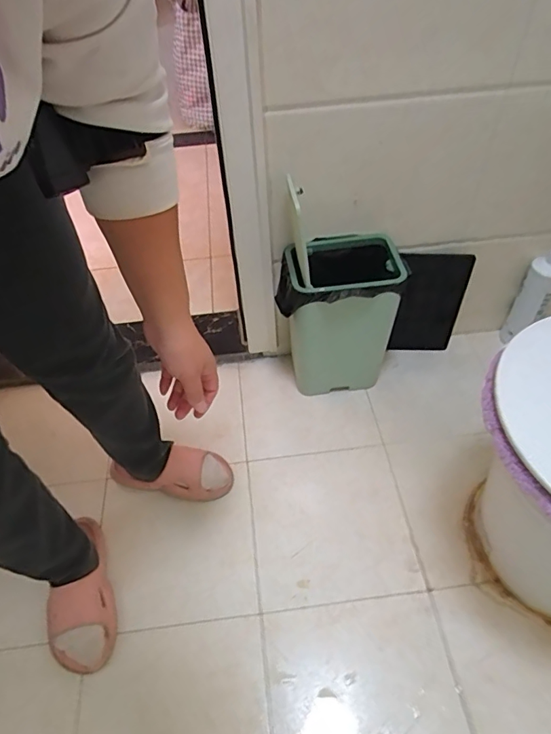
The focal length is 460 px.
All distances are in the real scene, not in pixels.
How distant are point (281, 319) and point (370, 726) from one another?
756mm

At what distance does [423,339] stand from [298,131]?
0.59m

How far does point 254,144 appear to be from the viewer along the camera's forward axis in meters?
0.77

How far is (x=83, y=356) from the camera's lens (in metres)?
0.63

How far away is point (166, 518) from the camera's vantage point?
929mm

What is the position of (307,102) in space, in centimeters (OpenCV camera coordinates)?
(5.0, -41.6, 73.1)

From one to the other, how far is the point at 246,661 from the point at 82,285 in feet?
2.12

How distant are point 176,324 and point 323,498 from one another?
0.58 metres

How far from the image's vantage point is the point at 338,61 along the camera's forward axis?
0.70 m

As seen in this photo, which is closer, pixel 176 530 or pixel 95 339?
pixel 95 339

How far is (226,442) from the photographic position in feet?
3.40

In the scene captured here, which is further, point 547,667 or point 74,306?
point 547,667

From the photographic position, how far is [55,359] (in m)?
0.62

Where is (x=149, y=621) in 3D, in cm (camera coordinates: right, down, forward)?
(-21.8, 44.1, 80.3)

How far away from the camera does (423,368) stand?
112.0cm

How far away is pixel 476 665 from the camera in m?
0.73

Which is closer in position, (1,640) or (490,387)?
(490,387)

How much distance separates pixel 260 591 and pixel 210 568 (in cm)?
10.3

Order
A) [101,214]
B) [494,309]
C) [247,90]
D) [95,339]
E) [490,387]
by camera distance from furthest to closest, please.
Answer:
[494,309] → [247,90] → [95,339] → [490,387] → [101,214]

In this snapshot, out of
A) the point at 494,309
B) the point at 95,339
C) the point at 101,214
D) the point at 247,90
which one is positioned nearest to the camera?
the point at 101,214

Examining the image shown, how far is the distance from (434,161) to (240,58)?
1.489 ft

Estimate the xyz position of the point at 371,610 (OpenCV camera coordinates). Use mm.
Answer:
(164, 417, 793)

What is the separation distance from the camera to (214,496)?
3.066ft
